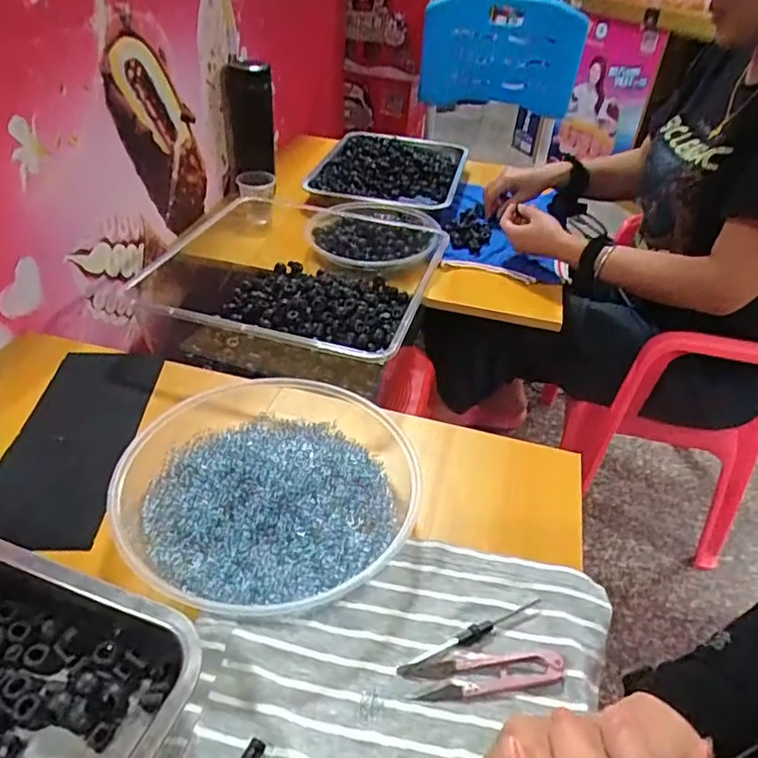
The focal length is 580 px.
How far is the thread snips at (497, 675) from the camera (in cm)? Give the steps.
Edge pixels: (415, 675), (564, 670)
Physical size ~ 9.6 cm
Size in the image = sqrt((564 - 415)**2 + (675 - 670)**2) = 149 px
Distance = focal length * physical size / size in the image = 580 * 9.6 / 149 = 37.4 cm
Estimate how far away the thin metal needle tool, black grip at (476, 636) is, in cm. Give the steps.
Edge pixels: (404, 674), (534, 599)
Physical size ~ 10.2 cm
Size in the image = sqrt((534 - 404)**2 + (674 - 599)**2) = 150 px
Distance = focal length * physical size / size in the image = 580 * 10.2 / 150 = 39.4 cm
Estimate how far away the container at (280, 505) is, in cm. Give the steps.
Edge pixels: (107, 496), (420, 496)
Physical size ~ 25.3 cm
Size in the image = 420 - 107 = 313 px
Distance = focal length * physical size / size in the image = 580 * 25.3 / 313 = 46.9 cm
